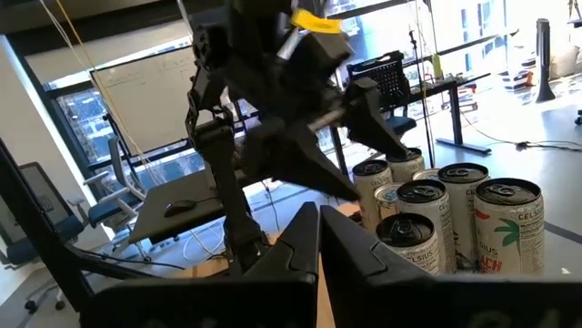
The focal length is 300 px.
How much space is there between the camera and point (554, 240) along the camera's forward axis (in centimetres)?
165.8

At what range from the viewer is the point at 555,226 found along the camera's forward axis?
1.746 meters

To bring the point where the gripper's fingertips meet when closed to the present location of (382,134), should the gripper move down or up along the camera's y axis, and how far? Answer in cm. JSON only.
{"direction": "up", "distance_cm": 4.9}

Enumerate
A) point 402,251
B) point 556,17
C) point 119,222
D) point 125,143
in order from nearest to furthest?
point 402,251 < point 119,222 < point 125,143 < point 556,17

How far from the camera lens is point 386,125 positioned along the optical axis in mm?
312

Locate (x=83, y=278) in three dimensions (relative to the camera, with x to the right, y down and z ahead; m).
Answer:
(-0.463, 0.248, 0.632)

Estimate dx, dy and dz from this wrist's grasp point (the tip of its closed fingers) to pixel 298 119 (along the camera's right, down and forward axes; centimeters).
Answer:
(-0.9, -6.0, 17.1)

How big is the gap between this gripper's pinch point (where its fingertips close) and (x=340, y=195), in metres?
0.142

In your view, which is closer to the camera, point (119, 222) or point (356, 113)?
point (356, 113)

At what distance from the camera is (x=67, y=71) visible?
304.5 cm

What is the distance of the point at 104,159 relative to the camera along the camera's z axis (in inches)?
131.27

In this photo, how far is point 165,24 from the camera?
10.417ft

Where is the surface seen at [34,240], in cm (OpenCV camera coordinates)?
(-51.7, 15.0, 57.4)

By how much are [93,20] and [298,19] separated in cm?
368.7

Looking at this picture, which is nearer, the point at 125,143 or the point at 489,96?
the point at 125,143

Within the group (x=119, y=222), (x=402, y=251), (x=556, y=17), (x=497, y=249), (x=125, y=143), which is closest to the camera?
(x=402, y=251)

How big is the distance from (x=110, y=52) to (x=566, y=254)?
13.444ft

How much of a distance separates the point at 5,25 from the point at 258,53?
3.880 metres

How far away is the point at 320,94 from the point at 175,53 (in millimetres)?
3167

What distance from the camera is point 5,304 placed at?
270.0cm

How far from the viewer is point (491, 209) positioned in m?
0.284

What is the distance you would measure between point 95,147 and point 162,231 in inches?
113.14

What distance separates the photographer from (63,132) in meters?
3.112

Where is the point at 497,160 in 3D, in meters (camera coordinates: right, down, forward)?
(1.815, -0.027, 2.642)

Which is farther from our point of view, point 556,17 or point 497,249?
point 556,17

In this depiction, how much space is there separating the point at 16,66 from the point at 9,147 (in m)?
0.770

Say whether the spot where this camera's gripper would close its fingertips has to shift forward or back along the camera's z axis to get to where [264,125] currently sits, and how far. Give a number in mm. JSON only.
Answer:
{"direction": "forward", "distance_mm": 131}
